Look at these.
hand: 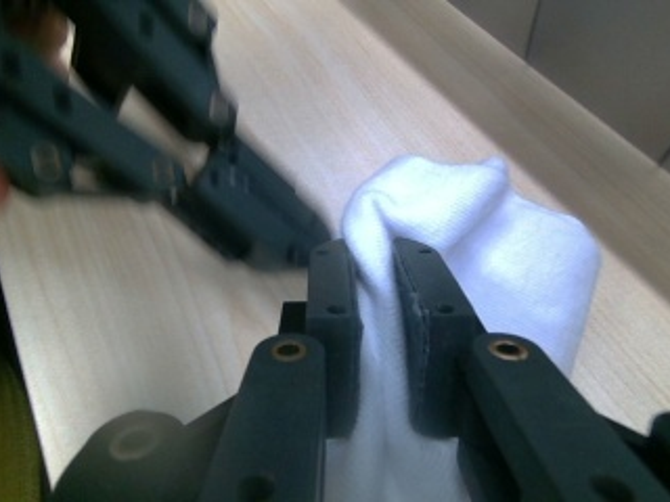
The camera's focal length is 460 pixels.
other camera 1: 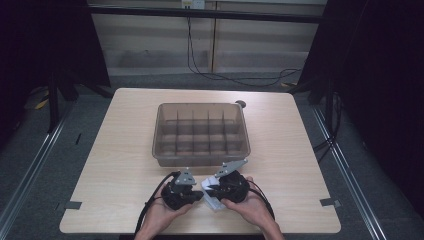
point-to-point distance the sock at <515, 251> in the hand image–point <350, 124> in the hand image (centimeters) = 9.8
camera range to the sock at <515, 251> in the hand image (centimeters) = 9.1
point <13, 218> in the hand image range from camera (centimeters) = 17.7
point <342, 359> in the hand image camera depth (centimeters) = 7.3
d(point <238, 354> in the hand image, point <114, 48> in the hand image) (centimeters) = 9.0
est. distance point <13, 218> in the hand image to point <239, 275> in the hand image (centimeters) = 10.1
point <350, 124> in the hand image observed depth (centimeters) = 17.1
